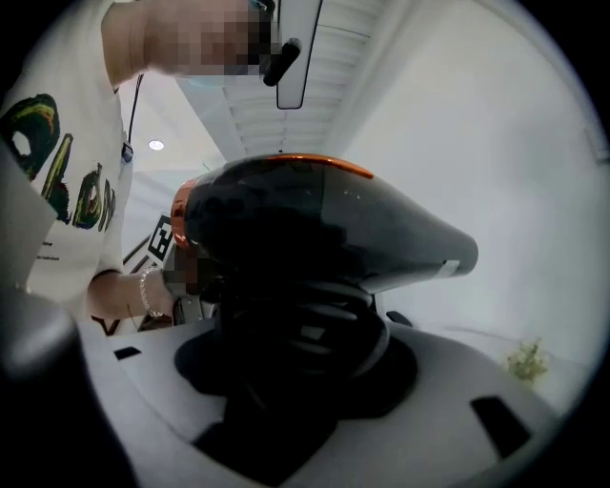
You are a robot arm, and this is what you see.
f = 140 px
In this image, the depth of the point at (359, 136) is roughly 41 in.
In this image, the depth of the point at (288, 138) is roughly 68 in.
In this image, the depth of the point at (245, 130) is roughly 55 in.
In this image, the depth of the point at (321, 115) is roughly 54 in.
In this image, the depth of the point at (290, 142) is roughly 71 in.
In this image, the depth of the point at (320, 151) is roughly 81 in.
